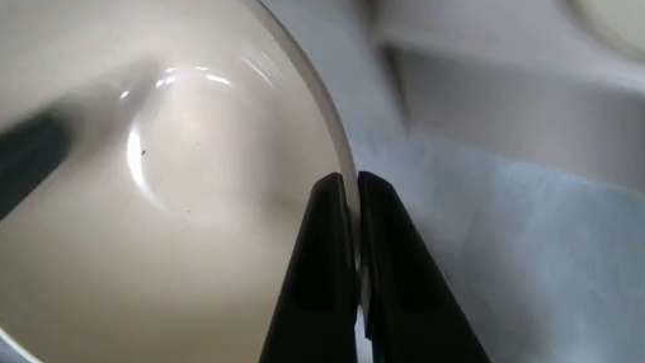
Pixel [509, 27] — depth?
About 29.5 centimetres.
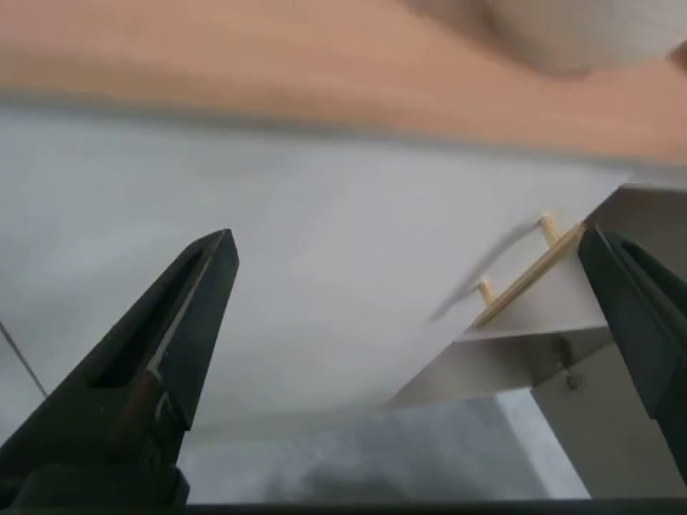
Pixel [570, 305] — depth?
About 67.2 centimetres.
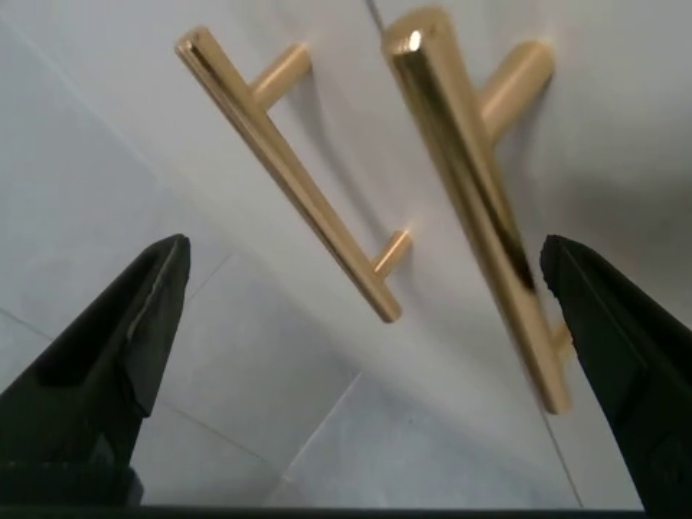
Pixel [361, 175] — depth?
About 19.4 centimetres.
